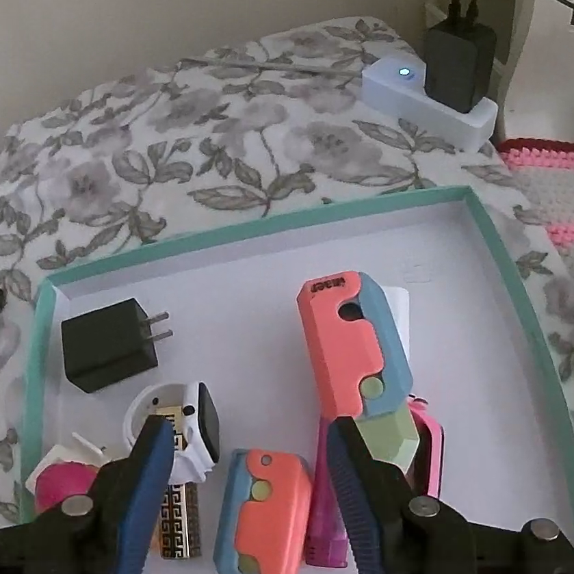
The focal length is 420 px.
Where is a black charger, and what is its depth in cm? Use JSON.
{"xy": [109, 343], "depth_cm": 23.4}
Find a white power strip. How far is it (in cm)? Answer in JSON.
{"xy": [430, 97], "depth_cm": 27.8}
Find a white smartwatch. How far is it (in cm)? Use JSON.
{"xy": [194, 429], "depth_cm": 18.5}
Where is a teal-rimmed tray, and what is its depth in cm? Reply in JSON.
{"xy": [252, 237], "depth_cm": 26.2}
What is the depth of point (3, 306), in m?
0.312
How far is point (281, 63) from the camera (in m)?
0.386
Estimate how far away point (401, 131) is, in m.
0.305
